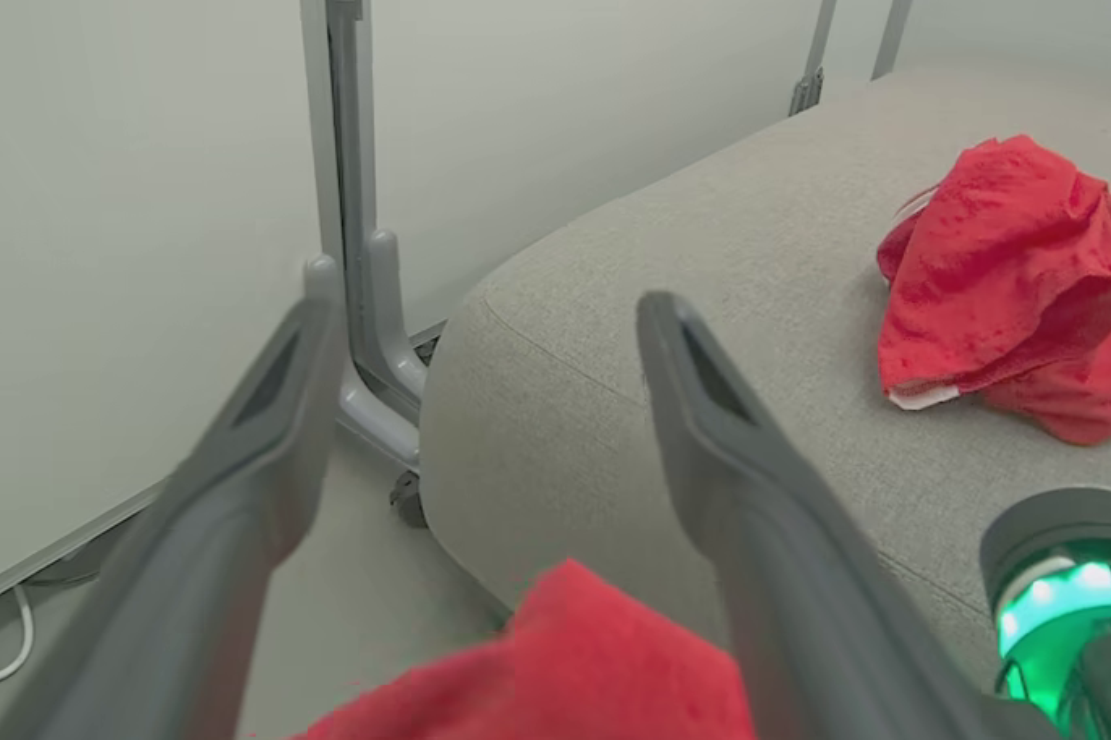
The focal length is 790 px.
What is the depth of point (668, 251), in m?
0.59
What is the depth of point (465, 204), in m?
0.94
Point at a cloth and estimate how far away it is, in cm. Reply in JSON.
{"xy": [1051, 305], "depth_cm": 40.0}
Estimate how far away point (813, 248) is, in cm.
58.7
